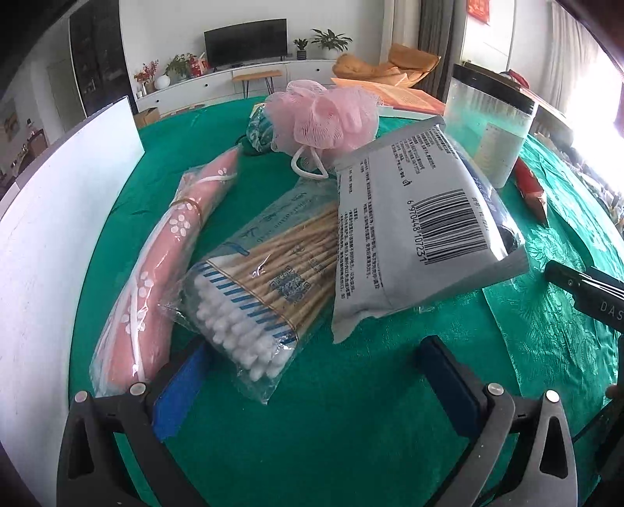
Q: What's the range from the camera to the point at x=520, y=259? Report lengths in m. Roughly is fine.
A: 0.06 m
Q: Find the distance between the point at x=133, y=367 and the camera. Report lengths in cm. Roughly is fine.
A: 7 cm
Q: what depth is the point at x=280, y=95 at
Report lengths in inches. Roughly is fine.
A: 6 in
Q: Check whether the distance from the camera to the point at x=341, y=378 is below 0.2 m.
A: Yes
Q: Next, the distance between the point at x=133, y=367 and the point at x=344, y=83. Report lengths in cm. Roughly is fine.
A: 48 cm
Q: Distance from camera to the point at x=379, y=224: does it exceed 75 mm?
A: Yes
